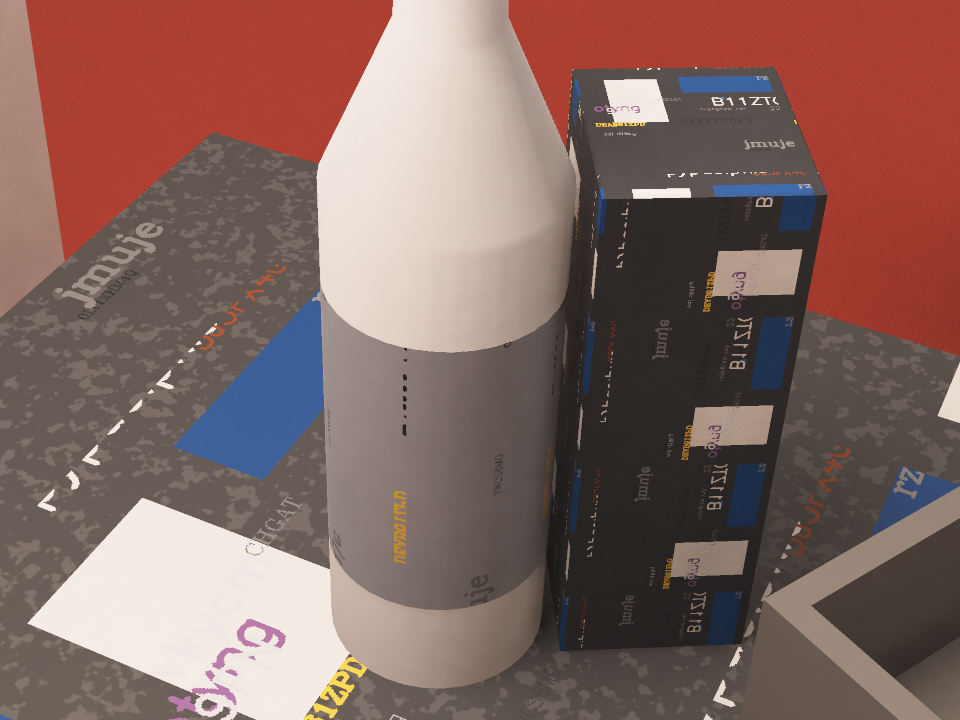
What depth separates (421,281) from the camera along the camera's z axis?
485 mm

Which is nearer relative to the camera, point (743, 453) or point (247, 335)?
point (743, 453)

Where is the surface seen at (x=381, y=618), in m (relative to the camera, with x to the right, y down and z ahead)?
(-0.033, 0.087, 0.581)

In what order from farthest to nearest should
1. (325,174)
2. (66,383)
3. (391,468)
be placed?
(66,383)
(391,468)
(325,174)

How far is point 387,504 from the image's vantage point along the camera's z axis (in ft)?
1.788

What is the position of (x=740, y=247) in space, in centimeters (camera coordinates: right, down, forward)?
(7.6, -3.3, 50.2)

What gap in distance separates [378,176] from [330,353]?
0.073 meters

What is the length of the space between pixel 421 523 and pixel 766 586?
15.8cm

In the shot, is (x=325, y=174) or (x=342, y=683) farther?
(x=342, y=683)

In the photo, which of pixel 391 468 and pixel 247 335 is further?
pixel 247 335

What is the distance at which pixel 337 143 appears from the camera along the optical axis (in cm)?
49.3

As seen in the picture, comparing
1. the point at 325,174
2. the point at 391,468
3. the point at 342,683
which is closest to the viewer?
the point at 325,174

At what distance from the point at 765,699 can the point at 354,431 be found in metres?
0.157

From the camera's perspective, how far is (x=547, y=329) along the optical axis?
516 millimetres

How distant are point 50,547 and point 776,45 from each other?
2336mm

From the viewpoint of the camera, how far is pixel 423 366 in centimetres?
50.5

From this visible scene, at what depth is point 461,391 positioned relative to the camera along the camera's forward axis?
1.677 feet

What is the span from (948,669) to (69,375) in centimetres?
36.7

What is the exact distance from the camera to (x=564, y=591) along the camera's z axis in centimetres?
59.4

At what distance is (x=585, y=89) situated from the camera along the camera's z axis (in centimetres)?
53.2

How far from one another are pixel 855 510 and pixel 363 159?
0.933 ft

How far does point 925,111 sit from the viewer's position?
2.668 meters

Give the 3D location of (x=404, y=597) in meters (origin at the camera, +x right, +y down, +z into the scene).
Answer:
(-0.025, 0.078, 0.569)
